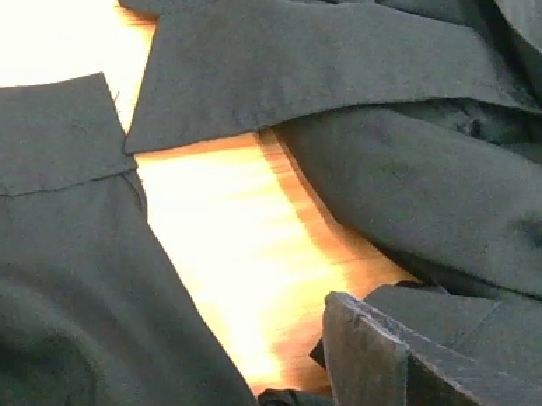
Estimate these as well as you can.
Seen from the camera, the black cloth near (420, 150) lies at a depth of 203 mm.
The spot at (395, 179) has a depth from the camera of 204 mm.
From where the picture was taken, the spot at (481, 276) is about 194 mm away.
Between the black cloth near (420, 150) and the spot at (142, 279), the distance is 97 mm.
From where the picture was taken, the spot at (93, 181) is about 205 mm away.
